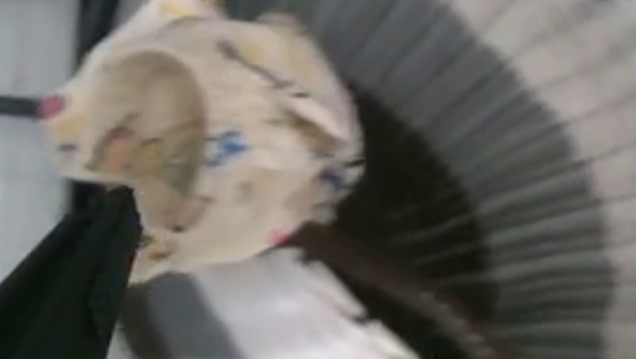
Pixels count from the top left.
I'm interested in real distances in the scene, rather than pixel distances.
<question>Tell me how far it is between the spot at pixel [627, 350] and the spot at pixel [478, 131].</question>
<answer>22.1 centimetres.</answer>
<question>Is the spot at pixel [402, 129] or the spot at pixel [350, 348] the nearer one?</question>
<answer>The spot at pixel [350, 348].</answer>
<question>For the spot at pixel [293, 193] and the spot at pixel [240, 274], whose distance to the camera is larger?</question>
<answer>The spot at pixel [240, 274].</answer>
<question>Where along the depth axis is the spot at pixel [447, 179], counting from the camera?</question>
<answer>72.6 centimetres.</answer>
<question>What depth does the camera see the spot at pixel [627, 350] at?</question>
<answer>55.0 centimetres.</answer>
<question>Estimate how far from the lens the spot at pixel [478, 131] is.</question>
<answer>66.1 centimetres.</answer>
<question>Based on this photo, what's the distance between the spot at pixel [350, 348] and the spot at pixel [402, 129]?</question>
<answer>39.7 centimetres.</answer>
